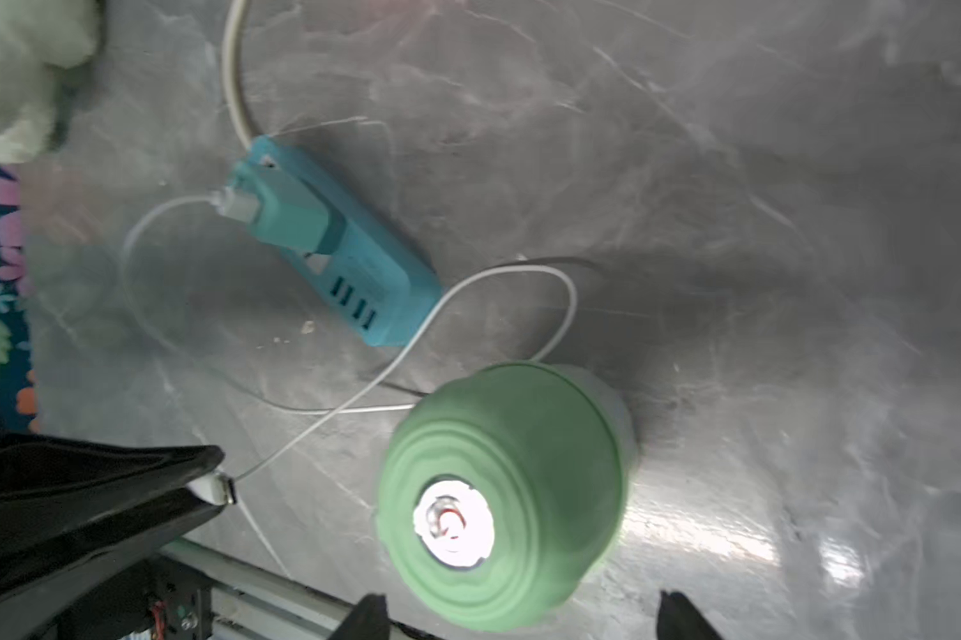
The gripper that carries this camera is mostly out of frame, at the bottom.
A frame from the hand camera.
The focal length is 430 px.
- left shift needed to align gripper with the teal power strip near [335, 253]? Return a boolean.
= true
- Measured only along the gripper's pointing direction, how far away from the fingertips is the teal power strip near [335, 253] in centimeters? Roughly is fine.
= 21
